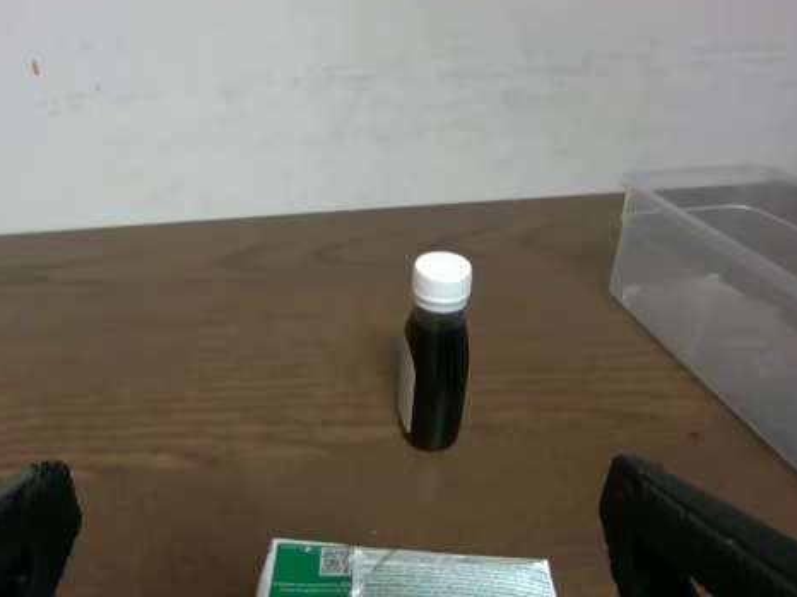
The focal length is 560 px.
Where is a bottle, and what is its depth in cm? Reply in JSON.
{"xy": [433, 372], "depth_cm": 29.4}
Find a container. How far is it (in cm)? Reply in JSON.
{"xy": [741, 264], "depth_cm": 31.2}
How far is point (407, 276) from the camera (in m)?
0.496
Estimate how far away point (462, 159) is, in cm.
60.7
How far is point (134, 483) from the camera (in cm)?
30.8
